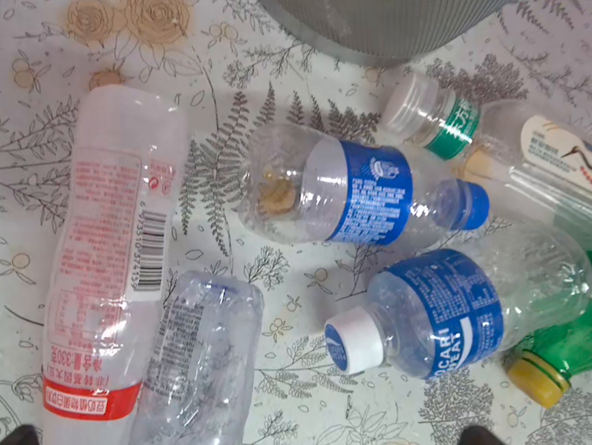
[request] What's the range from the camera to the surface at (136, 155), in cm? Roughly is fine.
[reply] approximately 19 centimeters
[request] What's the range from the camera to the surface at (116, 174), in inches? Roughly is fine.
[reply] approximately 7 inches
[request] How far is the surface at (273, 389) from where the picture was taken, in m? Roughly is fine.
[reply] approximately 0.26 meters
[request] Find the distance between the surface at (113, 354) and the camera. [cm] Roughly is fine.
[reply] approximately 19 centimeters
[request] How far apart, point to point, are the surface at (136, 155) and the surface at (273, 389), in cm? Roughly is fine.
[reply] approximately 16 centimeters
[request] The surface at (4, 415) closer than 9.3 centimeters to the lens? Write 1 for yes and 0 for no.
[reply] 0
